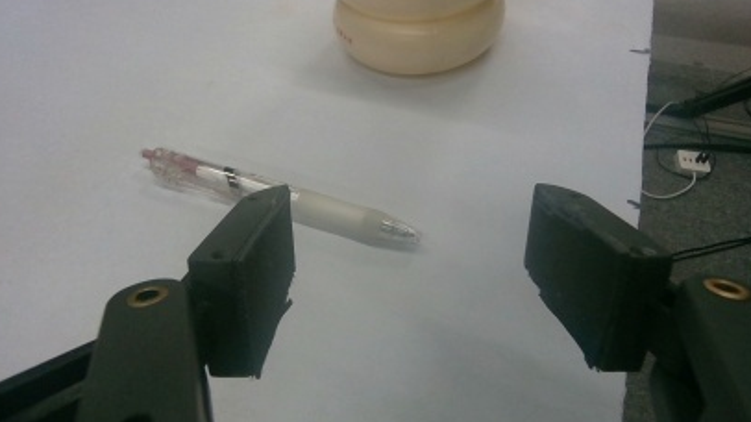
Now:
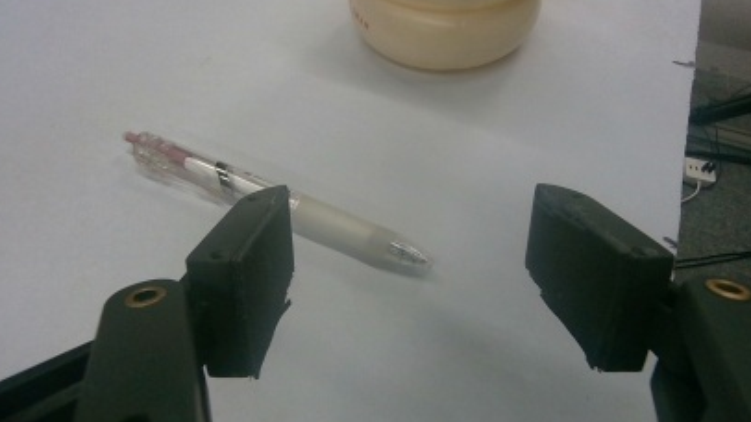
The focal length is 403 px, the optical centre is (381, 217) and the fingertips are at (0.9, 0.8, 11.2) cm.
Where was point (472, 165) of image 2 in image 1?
[454, 157]
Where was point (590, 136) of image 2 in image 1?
[559, 123]
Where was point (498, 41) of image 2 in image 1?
[469, 44]
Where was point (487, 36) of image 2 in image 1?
[458, 40]
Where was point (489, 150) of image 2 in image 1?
[468, 144]
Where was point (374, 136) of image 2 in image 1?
[363, 135]
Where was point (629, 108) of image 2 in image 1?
[592, 94]
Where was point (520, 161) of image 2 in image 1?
[497, 152]
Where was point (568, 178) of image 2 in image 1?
[542, 167]
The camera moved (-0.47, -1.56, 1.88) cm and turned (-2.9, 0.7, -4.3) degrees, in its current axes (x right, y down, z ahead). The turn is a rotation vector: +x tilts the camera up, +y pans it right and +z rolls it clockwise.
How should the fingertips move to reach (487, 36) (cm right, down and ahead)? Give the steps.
In image 1: (458, 40)
Lens distortion: small
Without the rotation = (458, 40) rotated by (2.9, -0.7, 4.3) degrees = (469, 22)
Disparity in x = 469 - 487 = -18 px
Pixels from centre = 469 - 381 = 88 px
Depth = (focal length × move right - pixels from centre × move ahead) / disparity = (403 × (-0.47) - 88 × 1.88) / (-18) = (-189.41 - 165.44) / (-18) = -354.85 / (-18) = 19.7 cm
Right of the camera = (x - centre x) × depth / focal length = (487 - 381) × 19.7 / 403 = 5.2 cm
Down from the camera = (y - centre y) × depth / focal length = (36 - 217) × 19.7 / 403 = -8.8 cm
From the fingertips = (right, down, depth) - fingertips = (5.2, -8.8, 19.7) - (0.9, 0.8, 11.2) = (4.3, -9.6, 8.5) cm
Between the fingers? no
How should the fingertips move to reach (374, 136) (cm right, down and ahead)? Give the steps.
In image 1: (363, 135)
Lens distortion: small
Without the rotation = (363, 135) rotated by (2.9, -0.7, 4.3) degrees = (365, 112)
Disparity in y = 112 - 136 = -24 px
Pixels from centre = 112 - 217 = -105 px
Depth = (focal length × move down - pixels from centre × move ahead) / disparity = (403 × (-1.56) - (-105) × 1.88) / (-24) = (-628.68 - (-197.4)) / (-24) = -431.28 / (-24) = 18.0 cm
Right of the camera = (x - centre x) × depth / focal length = (374 - 381) × 18.0 / 403 = -0.3 cm
Down from the camera = (y - centre y) × depth / focal length = (136 - 217) × 18.0 / 403 = -3.6 cm
From the fingertips = (right, down, depth) - fingertips = (-0.3, -3.6, 18.0) - (0.9, 0.8, 11.2) = (-1.2, -4.4, 6.8) cm
Between the fingers? no
